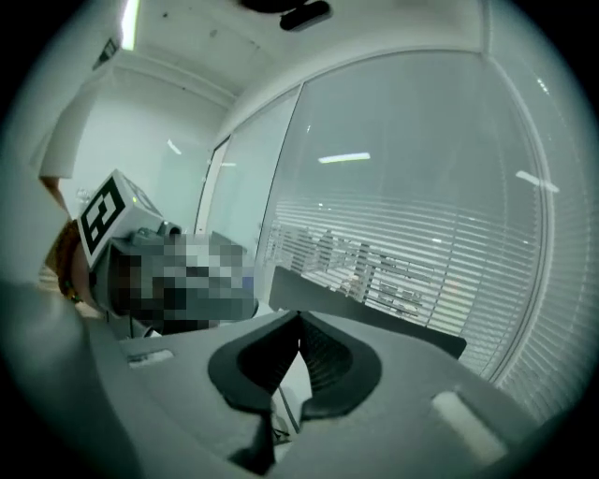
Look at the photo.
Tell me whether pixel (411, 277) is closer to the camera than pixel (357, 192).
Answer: yes
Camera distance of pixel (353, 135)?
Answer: 50.3 cm
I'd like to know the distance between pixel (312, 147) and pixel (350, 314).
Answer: 74.9 cm
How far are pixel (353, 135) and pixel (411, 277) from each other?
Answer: 58.7 cm
